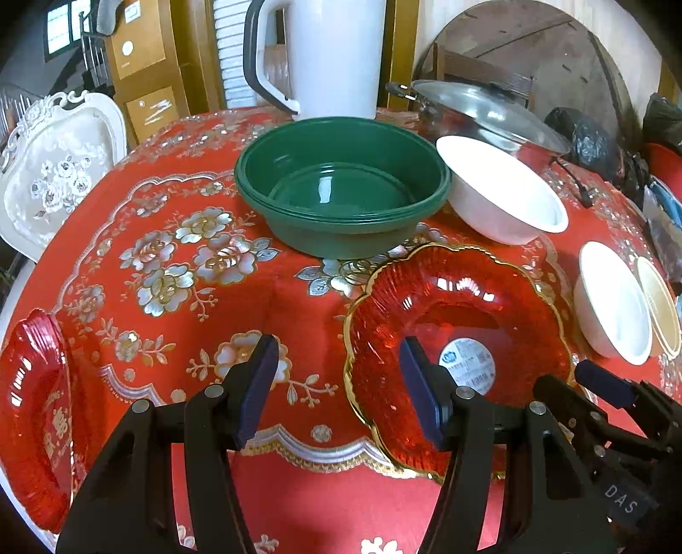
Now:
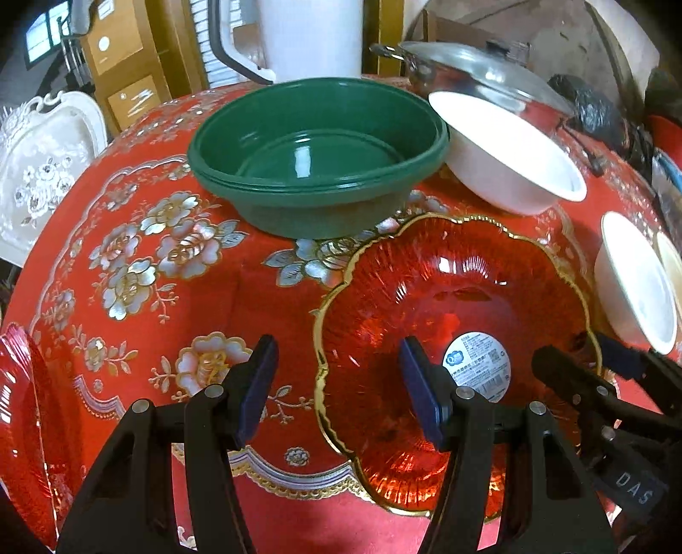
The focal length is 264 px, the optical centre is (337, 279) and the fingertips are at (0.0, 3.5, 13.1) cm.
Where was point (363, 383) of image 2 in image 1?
[383, 373]
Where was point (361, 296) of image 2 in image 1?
[378, 306]
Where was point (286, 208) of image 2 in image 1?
[315, 232]
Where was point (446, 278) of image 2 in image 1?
[444, 294]
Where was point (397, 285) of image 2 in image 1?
[404, 298]
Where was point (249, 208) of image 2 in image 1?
[284, 228]
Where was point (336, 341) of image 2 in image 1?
[360, 340]
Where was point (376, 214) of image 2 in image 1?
[388, 242]
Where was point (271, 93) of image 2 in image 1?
[303, 126]
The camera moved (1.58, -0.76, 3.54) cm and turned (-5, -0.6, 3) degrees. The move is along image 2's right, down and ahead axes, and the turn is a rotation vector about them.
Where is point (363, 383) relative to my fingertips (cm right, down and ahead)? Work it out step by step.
In image 1: (383, 373)
Lens distortion: small
Without the rotation = (383, 373) rotated by (5, 0.6, -3) degrees = (389, 345)
Shift in y = 345 − 383 = -38 px
Pixels from centre = 345 − 279 = 66 px
Depth = (focal length × move down − pixels from centre × move ahead) ÷ shift = (264 × (-0.76) − 66 × 3.54) ÷ (-38) = (-200.64 − 233.64) ÷ (-38) = -434.28 ÷ (-38) = 11.4 cm
Right of the camera ≈ 1.2 cm
Down from the camera ≈ 4.8 cm
Offset = (right, down, depth) − fingertips = (1.2, 4.8, 11.4) − (0.0, 3.5, 13.1) = (1.2, 1.3, -1.7) cm
Would the fingertips close on that exact spot? yes
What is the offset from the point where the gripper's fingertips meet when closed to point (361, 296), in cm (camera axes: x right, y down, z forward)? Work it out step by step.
In image 1: (378, 306)
Lens distortion: small
Without the rotation = (378, 306) rotated by (5, 0.6, -3) degrees = (381, 281)
Shift in x = 381 − 361 = 20 px
Pixels from centre = 381 − 337 = 44 px
Depth = (focal length × move right − pixels from centre × move ahead) ÷ shift = (264 × 1.58 − 44 × 3.54) ÷ 20 = (417.12 − 155.76) ÷ 20 = 261.36 ÷ 20 = 13.1 cm
Right of the camera = (x − centre x) × depth ÷ focal length = (361 − 337) × 13.1 ÷ 264 = 1.2 cm
Down from the camera = (y − centre y) × depth ÷ focal length = (296 − 279) × 13.1 ÷ 264 = 0.8 cm
Offset = (right, down, depth) − fingertips = (1.2, 0.8, 13.1) − (0.0, 3.5, 13.1) = (1.2, -2.7, 0.0) cm
Would the fingertips close on that exact spot? no
